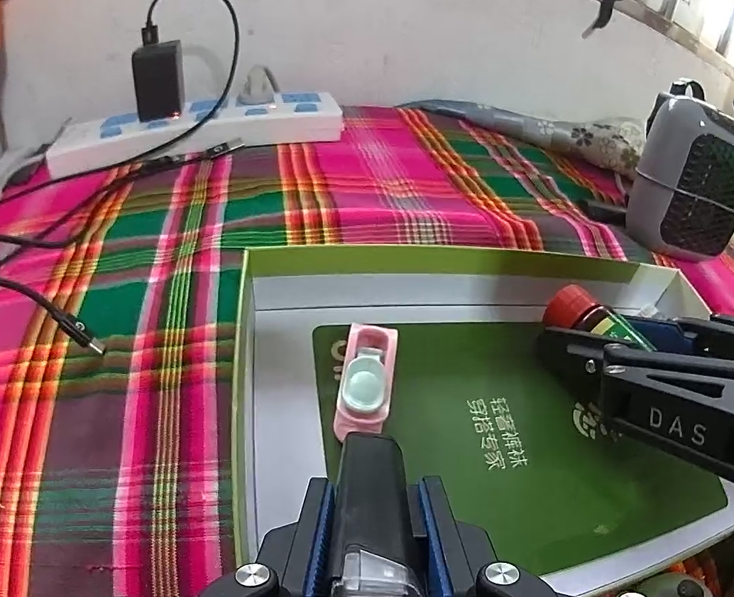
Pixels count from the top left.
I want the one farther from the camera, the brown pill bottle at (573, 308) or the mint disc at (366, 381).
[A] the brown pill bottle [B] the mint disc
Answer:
[A] the brown pill bottle
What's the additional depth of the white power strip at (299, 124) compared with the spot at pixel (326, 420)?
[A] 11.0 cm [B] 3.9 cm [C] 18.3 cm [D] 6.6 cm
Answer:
[C] 18.3 cm
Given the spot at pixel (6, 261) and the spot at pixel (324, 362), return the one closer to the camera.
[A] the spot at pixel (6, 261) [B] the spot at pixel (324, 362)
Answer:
[B] the spot at pixel (324, 362)
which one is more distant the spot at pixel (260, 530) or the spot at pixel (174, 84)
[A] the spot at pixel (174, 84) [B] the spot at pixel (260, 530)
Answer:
[A] the spot at pixel (174, 84)
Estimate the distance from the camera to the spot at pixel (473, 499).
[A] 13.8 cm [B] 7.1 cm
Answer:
[A] 13.8 cm
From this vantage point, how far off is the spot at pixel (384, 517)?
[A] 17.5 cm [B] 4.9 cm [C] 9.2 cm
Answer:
[C] 9.2 cm
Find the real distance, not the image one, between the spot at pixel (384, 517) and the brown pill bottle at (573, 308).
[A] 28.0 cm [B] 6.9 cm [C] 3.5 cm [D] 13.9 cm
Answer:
[D] 13.9 cm
